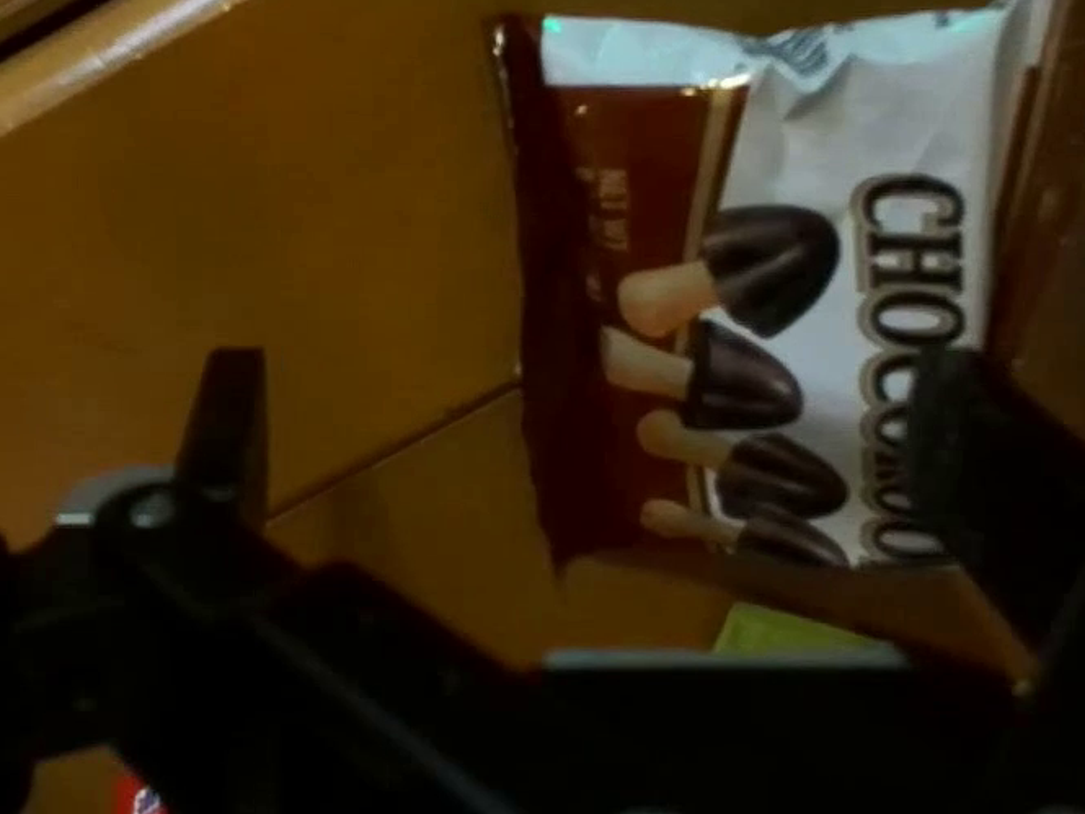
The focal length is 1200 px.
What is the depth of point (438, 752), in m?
0.078
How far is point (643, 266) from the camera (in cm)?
18.1
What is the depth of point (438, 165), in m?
0.196
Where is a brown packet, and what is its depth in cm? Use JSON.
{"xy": [811, 173], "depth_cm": 17.1}
